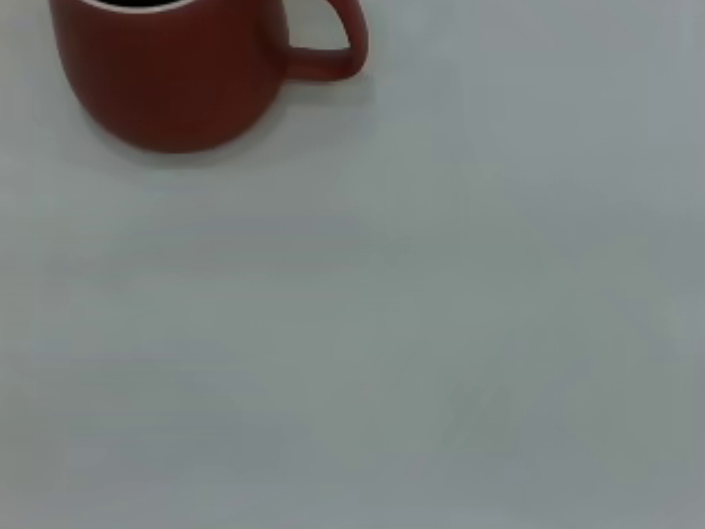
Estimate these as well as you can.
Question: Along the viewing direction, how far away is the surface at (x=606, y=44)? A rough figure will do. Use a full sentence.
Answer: Judging by eye, the surface at (x=606, y=44) is 0.53 m from the camera.

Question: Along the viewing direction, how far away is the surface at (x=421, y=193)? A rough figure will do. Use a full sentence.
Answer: Judging by eye, the surface at (x=421, y=193) is 0.50 m from the camera.

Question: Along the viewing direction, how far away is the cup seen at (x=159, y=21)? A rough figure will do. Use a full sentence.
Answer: Judging by eye, the cup seen at (x=159, y=21) is 0.46 m from the camera.

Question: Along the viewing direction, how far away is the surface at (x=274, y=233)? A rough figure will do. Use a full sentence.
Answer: Judging by eye, the surface at (x=274, y=233) is 0.50 m from the camera.

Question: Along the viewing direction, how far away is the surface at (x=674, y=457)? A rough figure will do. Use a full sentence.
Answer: Judging by eye, the surface at (x=674, y=457) is 0.44 m from the camera.

